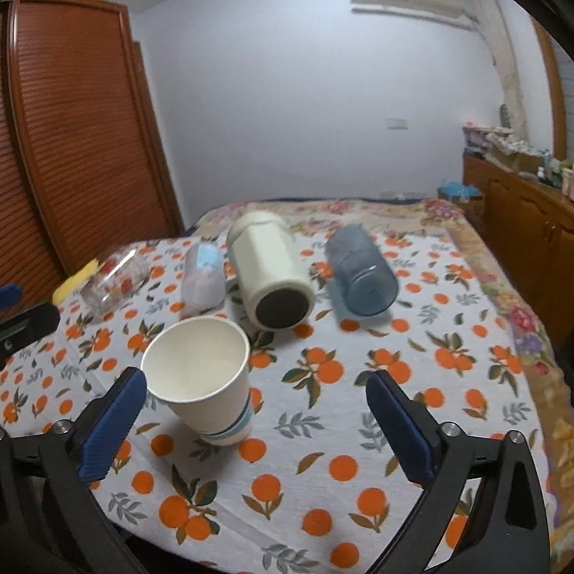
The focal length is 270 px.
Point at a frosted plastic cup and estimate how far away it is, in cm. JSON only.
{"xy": [202, 276], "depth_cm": 31.2}
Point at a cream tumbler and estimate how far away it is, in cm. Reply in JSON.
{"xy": [270, 267], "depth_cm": 25.7}
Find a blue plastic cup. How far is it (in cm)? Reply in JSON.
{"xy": [360, 276], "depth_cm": 25.4}
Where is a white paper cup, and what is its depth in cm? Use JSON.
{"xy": [204, 375], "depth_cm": 19.0}
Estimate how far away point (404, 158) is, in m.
1.741
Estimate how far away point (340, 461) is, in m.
0.163
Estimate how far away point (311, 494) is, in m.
0.147
